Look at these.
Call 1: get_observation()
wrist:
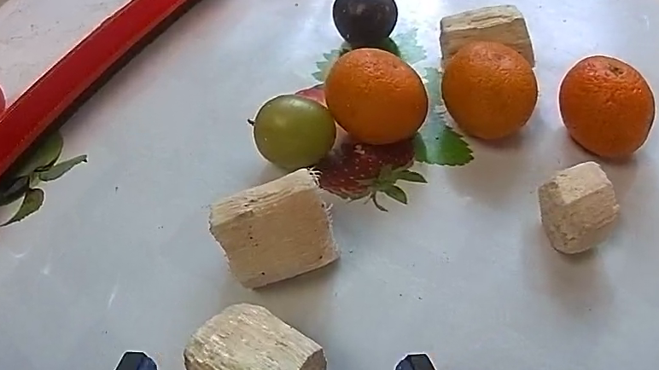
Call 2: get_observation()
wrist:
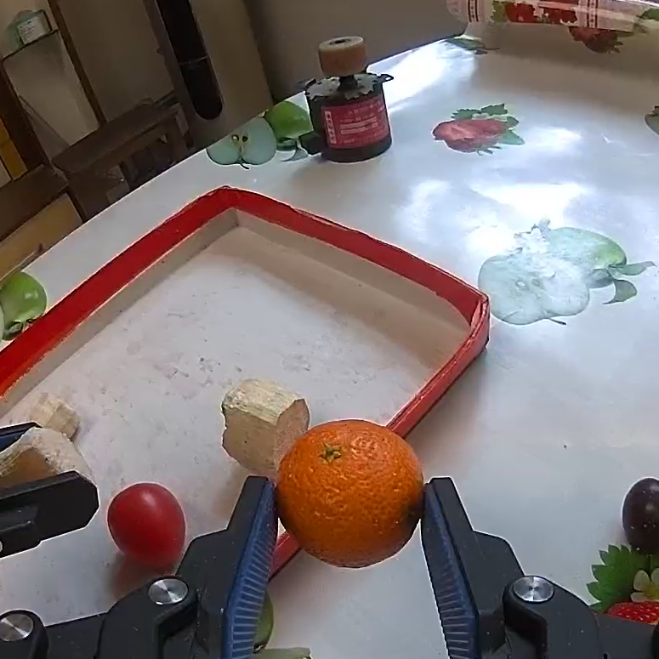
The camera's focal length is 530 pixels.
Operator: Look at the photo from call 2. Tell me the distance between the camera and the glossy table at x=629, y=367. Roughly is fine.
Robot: The depth is 22 cm.
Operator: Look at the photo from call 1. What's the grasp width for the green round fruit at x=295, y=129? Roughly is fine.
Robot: The green round fruit at x=295, y=129: about 3 cm.
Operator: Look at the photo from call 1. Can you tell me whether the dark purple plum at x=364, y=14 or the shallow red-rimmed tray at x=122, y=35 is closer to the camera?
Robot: The dark purple plum is closest.
